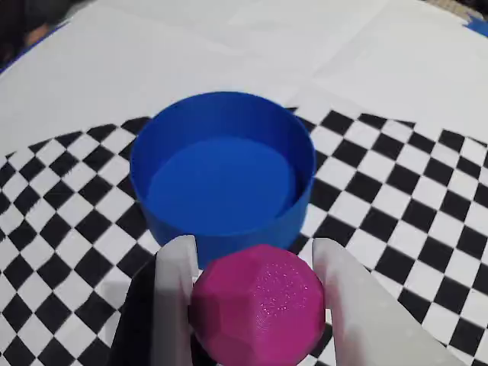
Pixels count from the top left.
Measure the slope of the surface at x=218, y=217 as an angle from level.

around 2 deg

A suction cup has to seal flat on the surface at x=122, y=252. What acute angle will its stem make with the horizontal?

around 89 deg

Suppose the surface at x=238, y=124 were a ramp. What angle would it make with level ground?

around 89 deg

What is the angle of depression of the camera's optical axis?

around 52 deg

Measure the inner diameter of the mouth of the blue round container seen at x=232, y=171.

around 9.9 centimetres

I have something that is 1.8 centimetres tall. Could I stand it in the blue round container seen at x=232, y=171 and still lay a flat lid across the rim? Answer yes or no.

yes

